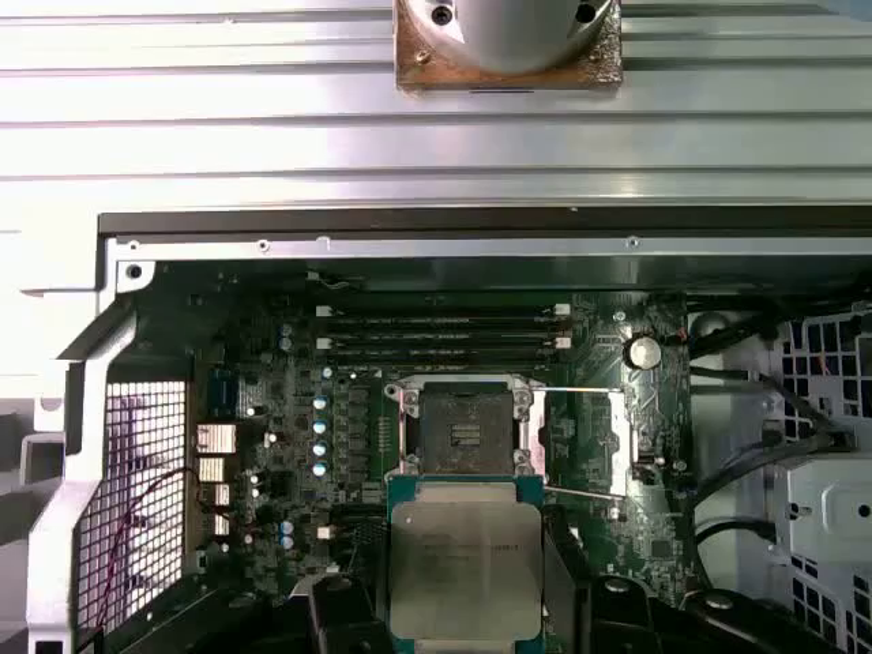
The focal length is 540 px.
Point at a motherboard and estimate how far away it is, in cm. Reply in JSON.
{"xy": [314, 374], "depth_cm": 34.7}
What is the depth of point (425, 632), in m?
0.15
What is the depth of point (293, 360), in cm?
34.9
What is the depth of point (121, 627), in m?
0.25
